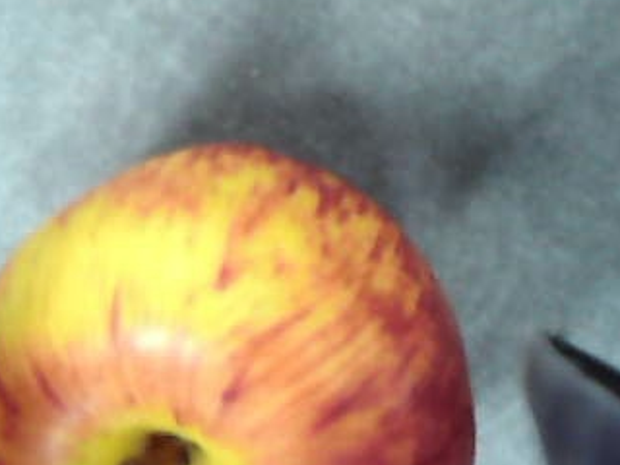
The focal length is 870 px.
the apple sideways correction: 0.1 inches to the left
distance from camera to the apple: 4.0 inches
